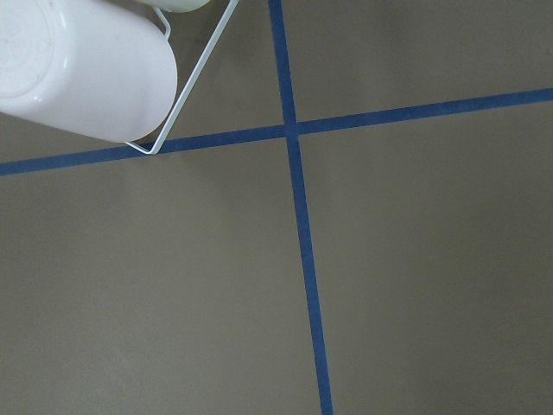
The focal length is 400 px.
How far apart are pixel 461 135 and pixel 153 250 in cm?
26.8

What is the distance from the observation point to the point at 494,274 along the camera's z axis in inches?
13.08

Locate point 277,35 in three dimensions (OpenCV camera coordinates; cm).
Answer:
(0.1, -13.6, 31.4)

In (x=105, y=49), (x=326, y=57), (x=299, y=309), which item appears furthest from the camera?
(x=299, y=309)

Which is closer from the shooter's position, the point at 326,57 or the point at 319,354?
the point at 326,57

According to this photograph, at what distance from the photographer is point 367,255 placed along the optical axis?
13.10 inches

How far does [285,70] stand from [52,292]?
0.884ft

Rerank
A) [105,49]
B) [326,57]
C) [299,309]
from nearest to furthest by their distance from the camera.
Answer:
1. [105,49]
2. [326,57]
3. [299,309]

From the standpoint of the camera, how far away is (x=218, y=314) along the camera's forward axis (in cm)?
34.1

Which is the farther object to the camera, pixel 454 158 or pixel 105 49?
pixel 454 158

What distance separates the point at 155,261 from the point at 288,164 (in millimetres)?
138

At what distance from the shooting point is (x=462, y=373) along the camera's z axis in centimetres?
34.3

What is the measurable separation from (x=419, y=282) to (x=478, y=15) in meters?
0.215

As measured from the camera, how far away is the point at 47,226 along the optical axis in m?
0.336

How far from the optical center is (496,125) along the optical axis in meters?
0.318

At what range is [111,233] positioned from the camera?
1.100 ft

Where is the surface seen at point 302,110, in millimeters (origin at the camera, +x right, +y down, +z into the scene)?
(21, -79, 320)

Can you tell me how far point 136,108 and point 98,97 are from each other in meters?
0.027

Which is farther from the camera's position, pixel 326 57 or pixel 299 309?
pixel 299 309

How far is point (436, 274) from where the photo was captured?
0.333 m

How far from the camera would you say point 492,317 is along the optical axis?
33.6 centimetres

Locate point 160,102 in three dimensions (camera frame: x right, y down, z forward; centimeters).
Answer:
(-6.5, -6.0, 22.4)

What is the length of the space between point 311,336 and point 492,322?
15.2cm
